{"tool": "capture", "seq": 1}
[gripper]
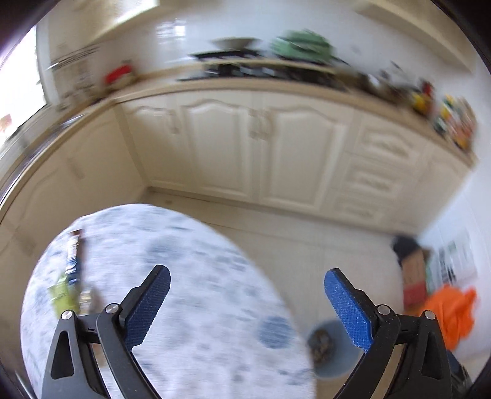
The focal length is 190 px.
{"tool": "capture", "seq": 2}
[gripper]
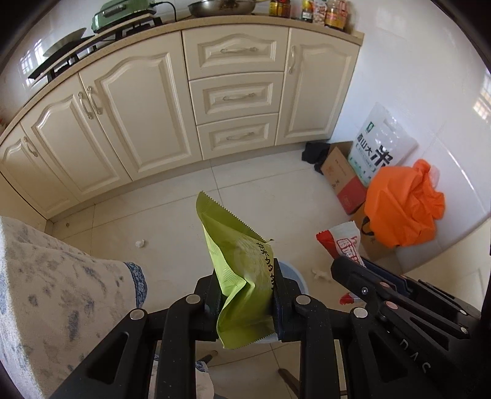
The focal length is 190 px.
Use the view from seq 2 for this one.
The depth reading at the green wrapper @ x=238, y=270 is 0.081 meters.
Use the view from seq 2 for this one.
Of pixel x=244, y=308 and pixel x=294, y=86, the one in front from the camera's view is pixel x=244, y=308.
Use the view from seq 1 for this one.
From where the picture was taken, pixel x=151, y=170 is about 1.137 meters away.
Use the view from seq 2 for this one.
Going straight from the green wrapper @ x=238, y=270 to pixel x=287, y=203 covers 0.851 meters.
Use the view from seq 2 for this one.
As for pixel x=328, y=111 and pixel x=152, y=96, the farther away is pixel x=328, y=111.
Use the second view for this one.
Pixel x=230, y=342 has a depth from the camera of 0.074 meters.
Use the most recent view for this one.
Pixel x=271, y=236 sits 0.817 meters from the camera.
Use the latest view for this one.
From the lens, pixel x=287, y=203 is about 0.903 meters away.
